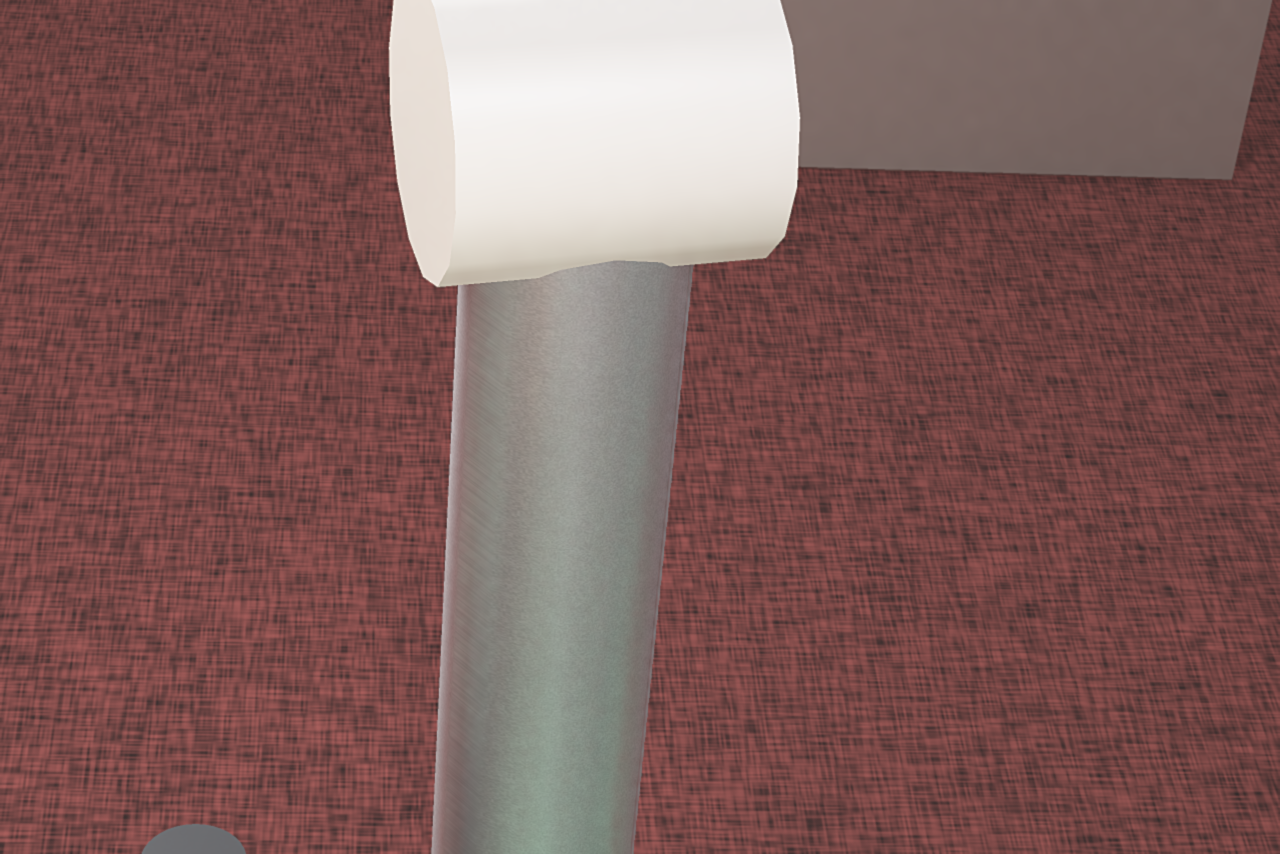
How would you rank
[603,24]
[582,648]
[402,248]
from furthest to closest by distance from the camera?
[402,248] > [582,648] > [603,24]

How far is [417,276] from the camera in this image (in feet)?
8.969

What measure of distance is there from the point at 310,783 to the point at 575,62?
1552mm

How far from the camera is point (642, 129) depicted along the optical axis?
0.696 m

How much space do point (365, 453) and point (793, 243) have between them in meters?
0.525

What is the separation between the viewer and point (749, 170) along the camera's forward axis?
0.708 m

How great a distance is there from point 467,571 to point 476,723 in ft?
0.162

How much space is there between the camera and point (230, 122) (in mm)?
2926

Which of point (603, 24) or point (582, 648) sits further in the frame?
point (582, 648)

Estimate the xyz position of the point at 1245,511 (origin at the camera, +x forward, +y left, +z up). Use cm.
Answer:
(254.1, -51.2, -7.1)

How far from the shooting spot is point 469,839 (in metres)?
0.845

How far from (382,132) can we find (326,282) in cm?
27.0

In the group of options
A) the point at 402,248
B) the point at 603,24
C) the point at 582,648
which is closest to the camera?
the point at 603,24

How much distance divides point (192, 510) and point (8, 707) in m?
0.270

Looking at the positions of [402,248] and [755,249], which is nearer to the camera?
[755,249]

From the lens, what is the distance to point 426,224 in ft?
2.384

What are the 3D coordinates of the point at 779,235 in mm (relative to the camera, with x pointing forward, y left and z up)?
(725, -34, 46)

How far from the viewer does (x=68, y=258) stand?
271.5 centimetres

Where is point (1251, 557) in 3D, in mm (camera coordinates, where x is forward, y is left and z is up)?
(2490, -507, -108)

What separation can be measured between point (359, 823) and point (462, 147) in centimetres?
152.4

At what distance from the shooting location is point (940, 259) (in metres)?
2.823

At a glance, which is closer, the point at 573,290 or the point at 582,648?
the point at 573,290

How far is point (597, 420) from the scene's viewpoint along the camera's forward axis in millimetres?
751
